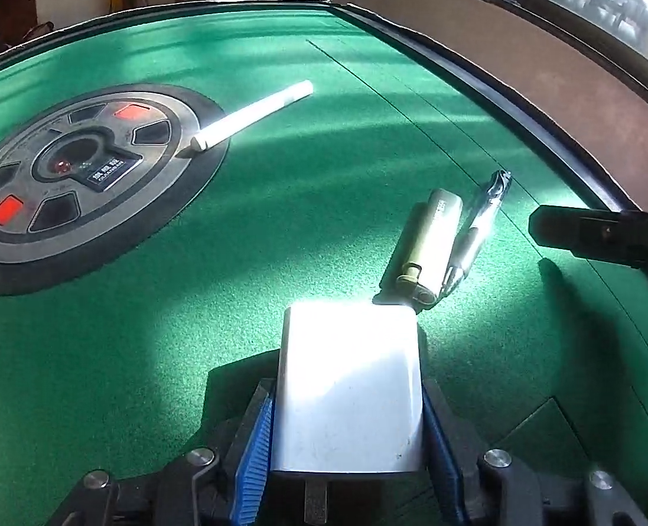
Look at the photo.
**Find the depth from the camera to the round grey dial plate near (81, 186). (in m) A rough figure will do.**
about 0.19 metres

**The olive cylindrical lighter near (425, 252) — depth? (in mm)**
about 174 millimetres

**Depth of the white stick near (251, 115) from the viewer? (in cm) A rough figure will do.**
about 24 centimetres

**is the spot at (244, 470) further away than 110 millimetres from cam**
no

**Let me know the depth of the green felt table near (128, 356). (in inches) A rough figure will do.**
about 5 inches

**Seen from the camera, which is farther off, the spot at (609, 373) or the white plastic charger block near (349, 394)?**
the spot at (609, 373)

